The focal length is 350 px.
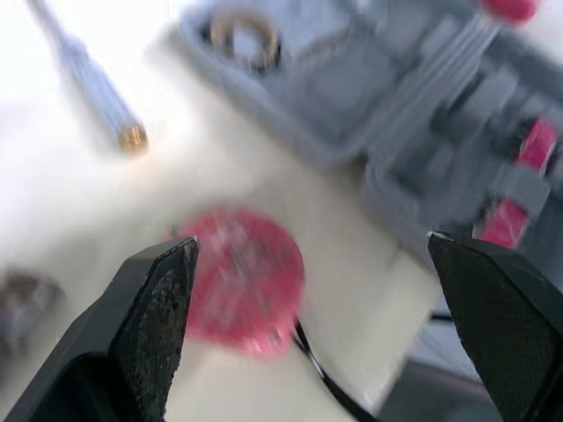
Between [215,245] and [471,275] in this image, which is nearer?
[471,275]

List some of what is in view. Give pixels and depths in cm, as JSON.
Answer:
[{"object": "tape measure", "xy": [237, 280], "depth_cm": 14.1}]

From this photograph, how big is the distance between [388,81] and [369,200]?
8.4 centimetres

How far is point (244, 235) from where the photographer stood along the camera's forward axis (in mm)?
151

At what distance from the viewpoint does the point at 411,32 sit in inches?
9.01

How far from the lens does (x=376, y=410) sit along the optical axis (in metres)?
0.15

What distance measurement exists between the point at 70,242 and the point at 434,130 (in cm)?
19.2

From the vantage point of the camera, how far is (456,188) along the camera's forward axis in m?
0.19

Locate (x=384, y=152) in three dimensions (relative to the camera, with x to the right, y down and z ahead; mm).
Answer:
(50, -31, 174)

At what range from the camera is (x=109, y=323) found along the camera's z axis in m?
0.06

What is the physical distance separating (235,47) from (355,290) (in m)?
0.14

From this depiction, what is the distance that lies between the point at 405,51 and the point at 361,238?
0.434 feet

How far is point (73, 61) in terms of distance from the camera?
16.6cm

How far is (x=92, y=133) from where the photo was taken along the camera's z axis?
6.13 inches

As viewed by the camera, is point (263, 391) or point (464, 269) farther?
point (263, 391)

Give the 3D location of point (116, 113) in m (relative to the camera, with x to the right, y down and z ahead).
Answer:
(-0.078, -0.046, 0.160)

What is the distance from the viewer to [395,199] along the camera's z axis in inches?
6.54

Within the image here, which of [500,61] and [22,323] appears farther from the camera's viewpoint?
[500,61]
